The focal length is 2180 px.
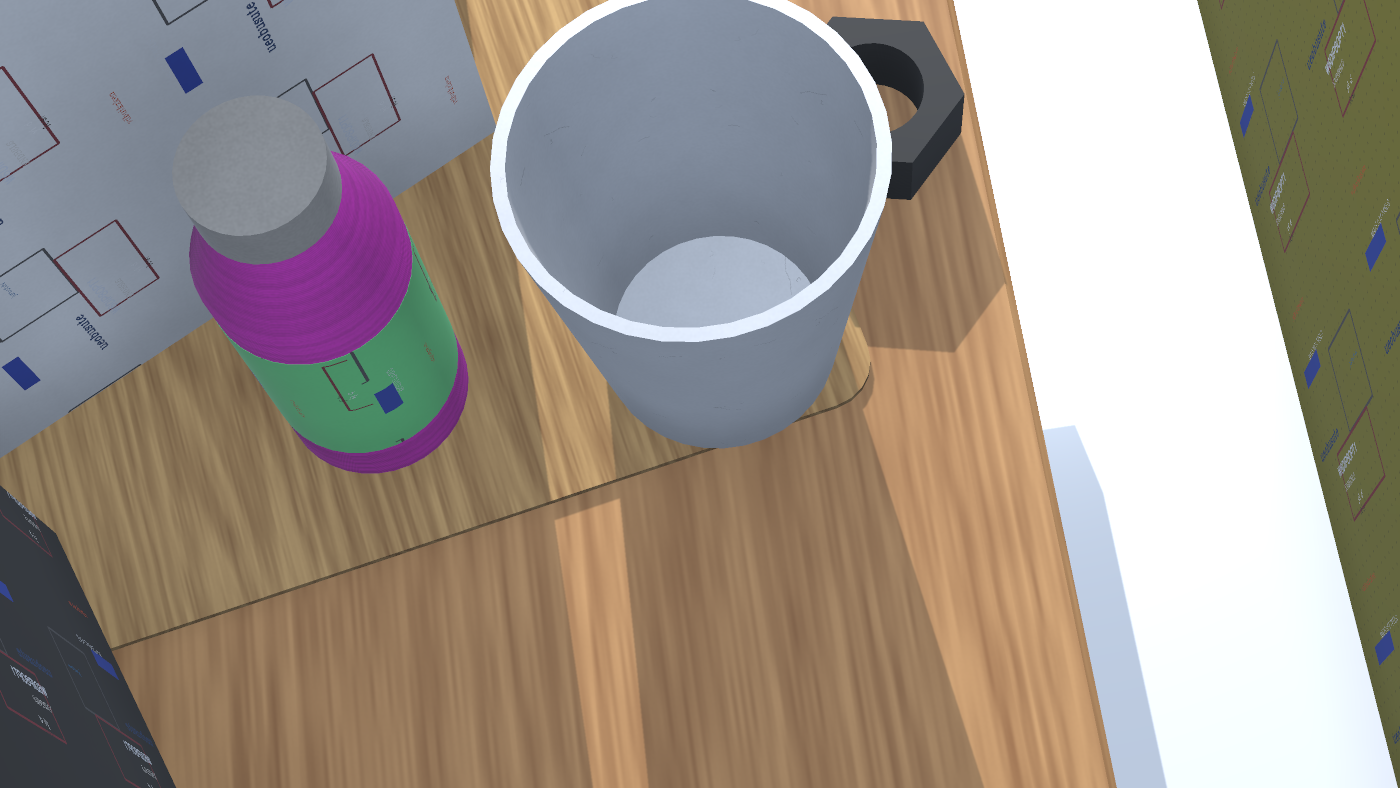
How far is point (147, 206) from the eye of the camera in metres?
0.48

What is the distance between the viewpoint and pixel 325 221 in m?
0.42

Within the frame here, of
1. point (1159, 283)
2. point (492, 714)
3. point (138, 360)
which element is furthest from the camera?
point (1159, 283)

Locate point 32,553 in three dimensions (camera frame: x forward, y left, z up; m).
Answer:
(0.478, 0.146, -0.035)

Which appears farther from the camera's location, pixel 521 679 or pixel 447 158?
pixel 447 158

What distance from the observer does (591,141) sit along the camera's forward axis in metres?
0.48

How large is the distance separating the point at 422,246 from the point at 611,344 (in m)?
0.12

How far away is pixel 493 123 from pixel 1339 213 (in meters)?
0.67

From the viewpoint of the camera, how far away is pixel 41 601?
460 millimetres

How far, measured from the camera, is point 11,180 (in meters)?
0.44

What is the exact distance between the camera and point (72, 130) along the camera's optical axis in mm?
442

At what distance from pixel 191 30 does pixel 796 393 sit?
0.15m

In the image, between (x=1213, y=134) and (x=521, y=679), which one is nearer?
(x=521, y=679)

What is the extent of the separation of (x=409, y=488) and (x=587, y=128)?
10.1 centimetres

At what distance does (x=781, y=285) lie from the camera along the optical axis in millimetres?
523

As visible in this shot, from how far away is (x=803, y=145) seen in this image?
48.0cm

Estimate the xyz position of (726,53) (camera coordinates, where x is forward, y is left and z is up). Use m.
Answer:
(0.465, -0.006, 0.073)
